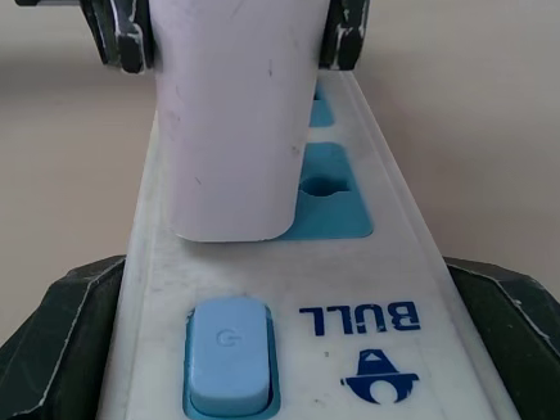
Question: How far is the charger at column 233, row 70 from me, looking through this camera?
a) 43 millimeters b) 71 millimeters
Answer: b

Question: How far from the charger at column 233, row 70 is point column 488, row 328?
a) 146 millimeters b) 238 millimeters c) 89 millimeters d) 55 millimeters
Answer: d

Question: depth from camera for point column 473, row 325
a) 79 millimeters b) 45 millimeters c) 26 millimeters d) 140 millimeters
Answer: a

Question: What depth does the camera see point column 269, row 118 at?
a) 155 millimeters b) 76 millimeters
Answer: b

